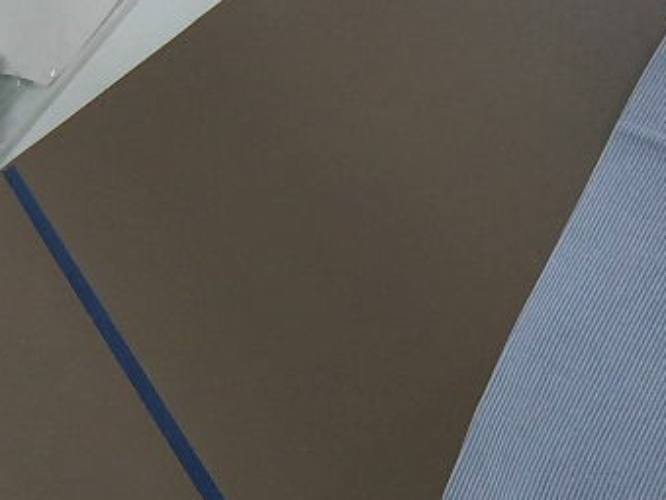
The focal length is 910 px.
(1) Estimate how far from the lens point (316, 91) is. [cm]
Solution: 59.6
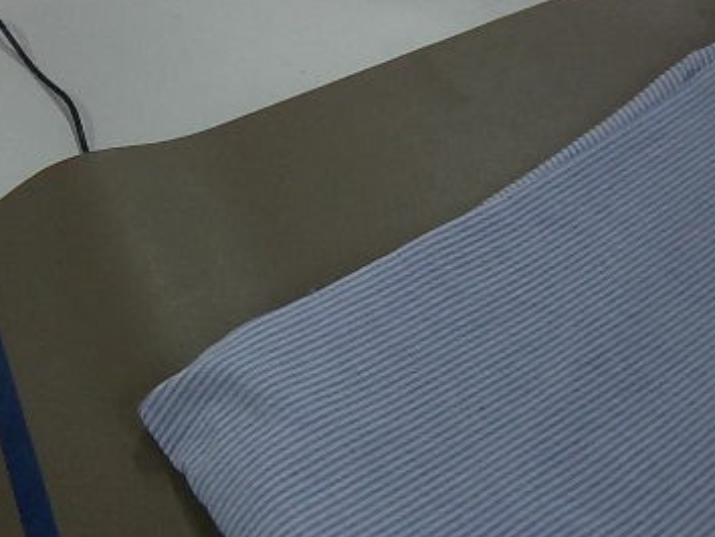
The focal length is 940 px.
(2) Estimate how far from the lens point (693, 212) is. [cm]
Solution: 34.1
